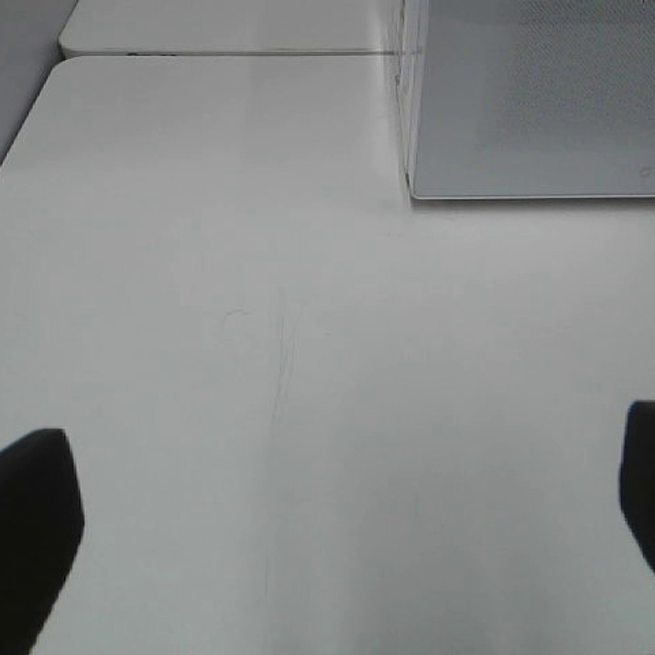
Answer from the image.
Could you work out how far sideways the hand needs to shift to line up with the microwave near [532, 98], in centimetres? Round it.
right: 13 cm
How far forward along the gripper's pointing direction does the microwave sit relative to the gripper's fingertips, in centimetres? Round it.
38 cm
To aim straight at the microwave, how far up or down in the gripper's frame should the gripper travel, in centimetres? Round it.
up: 4 cm
